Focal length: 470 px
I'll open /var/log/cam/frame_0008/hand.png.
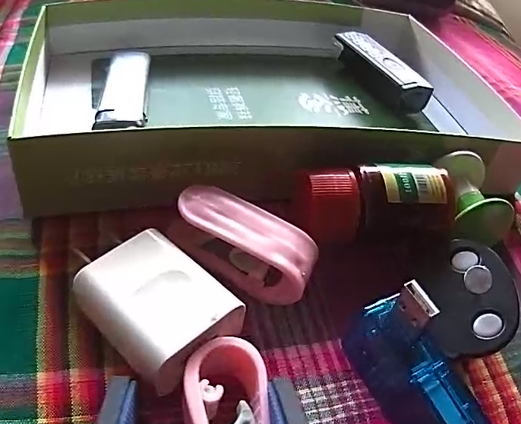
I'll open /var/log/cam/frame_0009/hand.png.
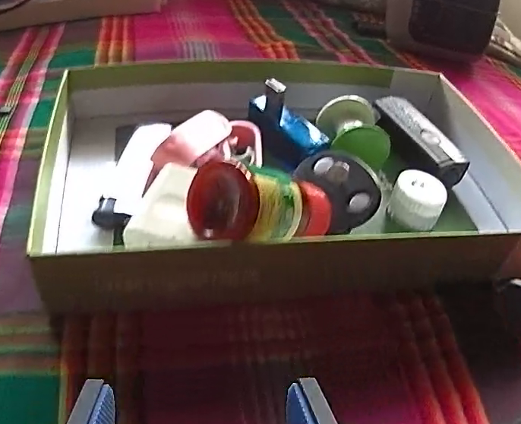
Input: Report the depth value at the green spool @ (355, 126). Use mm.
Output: Somewhere near 229mm.
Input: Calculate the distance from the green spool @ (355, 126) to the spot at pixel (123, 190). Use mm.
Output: Close to 116mm.
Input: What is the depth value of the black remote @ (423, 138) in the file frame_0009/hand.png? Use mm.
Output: 251mm or so.
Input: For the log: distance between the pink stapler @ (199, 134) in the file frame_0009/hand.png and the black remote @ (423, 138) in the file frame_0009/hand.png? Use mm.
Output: That's roughly 125mm.
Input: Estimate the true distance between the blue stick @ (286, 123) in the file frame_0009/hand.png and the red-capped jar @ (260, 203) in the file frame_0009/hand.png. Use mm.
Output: Looks like 98mm.
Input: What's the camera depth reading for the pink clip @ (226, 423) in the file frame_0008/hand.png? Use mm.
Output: About 117mm from the camera.
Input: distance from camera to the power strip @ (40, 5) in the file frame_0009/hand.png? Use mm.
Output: 383mm or so.
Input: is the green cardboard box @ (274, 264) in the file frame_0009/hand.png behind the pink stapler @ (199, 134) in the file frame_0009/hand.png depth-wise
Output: no
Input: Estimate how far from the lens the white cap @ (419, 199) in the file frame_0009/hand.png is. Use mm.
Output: Around 216mm.
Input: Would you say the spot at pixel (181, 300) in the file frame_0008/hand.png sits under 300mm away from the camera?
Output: yes
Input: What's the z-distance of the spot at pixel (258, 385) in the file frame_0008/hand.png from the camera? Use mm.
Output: 115mm, roughly.
